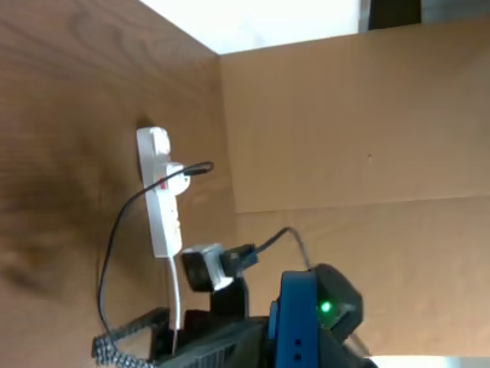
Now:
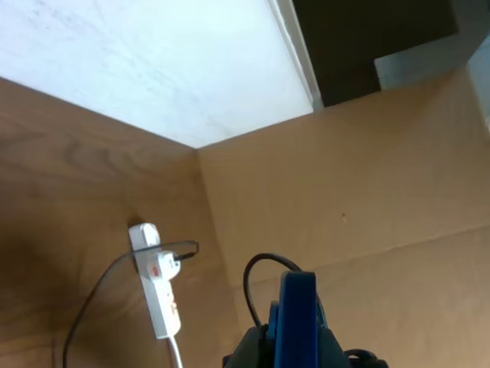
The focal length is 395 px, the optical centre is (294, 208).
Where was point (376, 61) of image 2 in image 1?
out of view
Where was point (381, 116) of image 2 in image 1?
[435, 51]
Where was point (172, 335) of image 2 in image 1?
[172, 256]
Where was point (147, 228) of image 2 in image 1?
[156, 132]
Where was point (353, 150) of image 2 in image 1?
[395, 85]
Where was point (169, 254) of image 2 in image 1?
[179, 167]
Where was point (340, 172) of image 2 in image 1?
[376, 107]
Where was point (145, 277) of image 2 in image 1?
[150, 188]
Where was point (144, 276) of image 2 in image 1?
[148, 187]
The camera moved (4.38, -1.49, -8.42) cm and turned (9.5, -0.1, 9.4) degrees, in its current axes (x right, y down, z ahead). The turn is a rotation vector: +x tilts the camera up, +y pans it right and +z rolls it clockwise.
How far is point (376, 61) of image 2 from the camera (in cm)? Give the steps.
In image 1: out of view, so can't triangulate
Estimated depth ~ 104.4 cm
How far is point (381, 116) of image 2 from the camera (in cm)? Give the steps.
In image 1: (435, 51)
Lens distortion: small
With the camera's turn undone = (435, 51) rotated by (-9.5, 0.1, -9.4) degrees = (407, 103)
Disparity in x = 407 - 381 = 26 px
Pixels from centre = 407 - 294 = 113 px
Depth = (focal length * move right - pixels from centre * move ahead) / disparity = (395 * 4.38 - 113 * (-8.42)) / 26 = (1730.1 - (-951.46)) / 26 = 2681.56 / 26 = 103.1 cm
